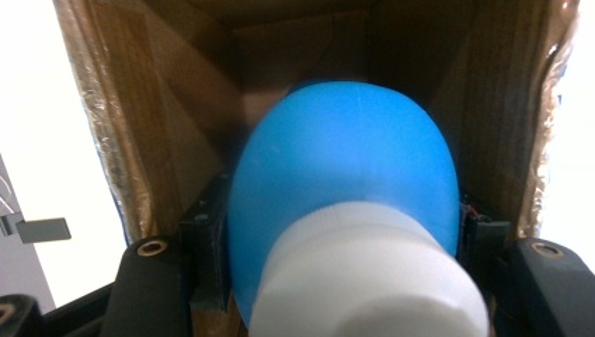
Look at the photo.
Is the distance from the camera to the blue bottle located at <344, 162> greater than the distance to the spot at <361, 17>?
No.

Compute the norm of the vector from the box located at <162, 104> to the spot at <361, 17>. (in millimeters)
166 mm.

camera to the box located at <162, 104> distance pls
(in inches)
3.5 in.

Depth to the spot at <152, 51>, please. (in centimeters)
8.6 cm.

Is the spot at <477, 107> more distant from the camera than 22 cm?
No.

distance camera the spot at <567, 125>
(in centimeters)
22.9 cm.

